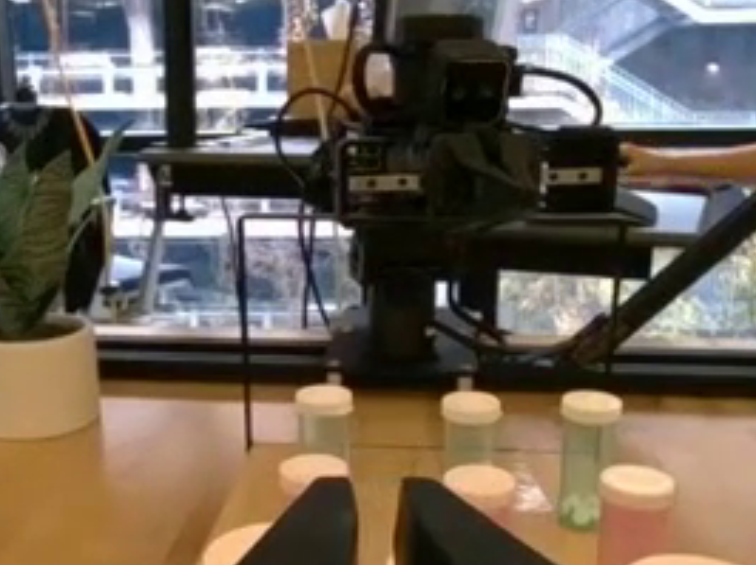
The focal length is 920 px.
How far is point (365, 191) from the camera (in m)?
0.594
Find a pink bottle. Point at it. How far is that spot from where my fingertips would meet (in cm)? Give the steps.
Where the fingertips would meet: at (381, 529), depth: about 11.0 cm
Pink bottle: at (638, 489), depth: about 33.7 cm
Ahead = object depth - fingertip depth = 33.7 - 11.0 = 22.7 cm
Right of the fingertips: about 11.5 cm
Down from the fingertips: about 2.6 cm
Straight-line distance = sqrt(ahead^2 + right^2 + down^2) = sqrt(22.7^2 + 11.5^2 + 2.6^2) = 25.6 cm
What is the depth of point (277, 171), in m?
1.291
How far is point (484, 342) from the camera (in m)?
0.798
